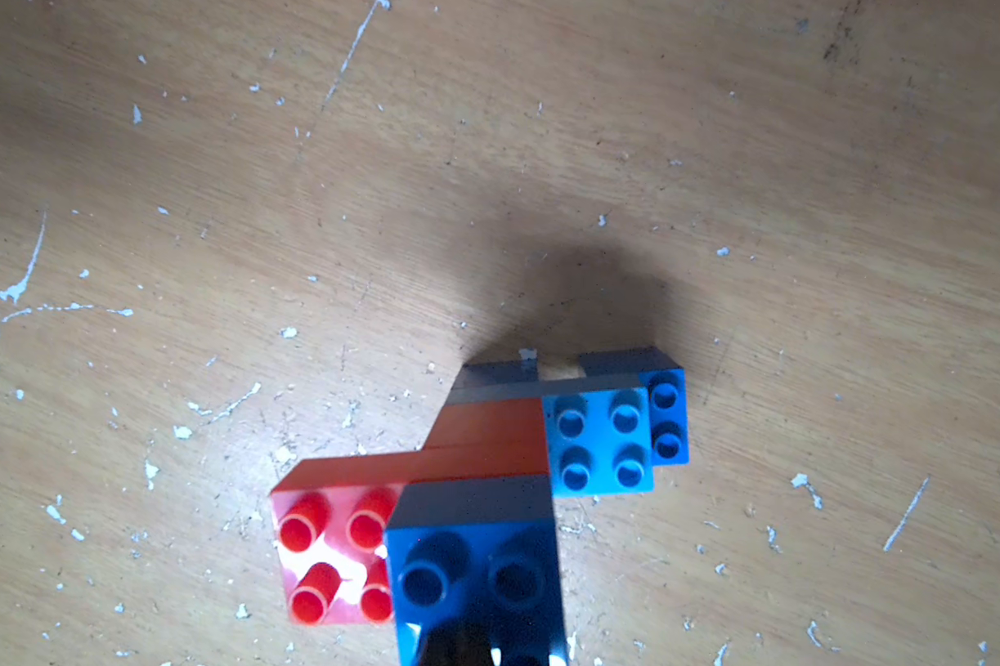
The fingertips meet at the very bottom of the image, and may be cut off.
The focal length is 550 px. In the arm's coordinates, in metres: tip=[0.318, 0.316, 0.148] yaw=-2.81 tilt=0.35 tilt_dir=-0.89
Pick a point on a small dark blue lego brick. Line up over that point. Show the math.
Small dark blue lego brick: pixel (469, 534)
Where the gripper would land: (483, 426)
Error right in the picture ≈ 0.004 m
Error up in the picture ≈ 0.022 m (measured parallel to the ground, though from here the point appears below the landing spot)
Picture right, in the arm's axes = (cos(yaw), sin(yaw)) = (cos(-2.81), sin(-2.81)) = (-0.946, -0.326)
Picture up, in the arm's axes = (-sin(yaw), cos(yaw)) = (0.326, -0.946)
Move = error right × picture right + error up × picture up = 0.004 × (-0.946, -0.326) + 0.022 × (0.326, -0.946) = (0.003, -0.022) m
Target = tip + move = (0.318, 0.316) + (0.003, -0.022) = (0.321, 0.294) m
Distance to move = √(0.003² + (-0.022)²) = 0.022 m
Lined up before moving (within 0.02 m)? 0.022 ≥ 0.02, so no
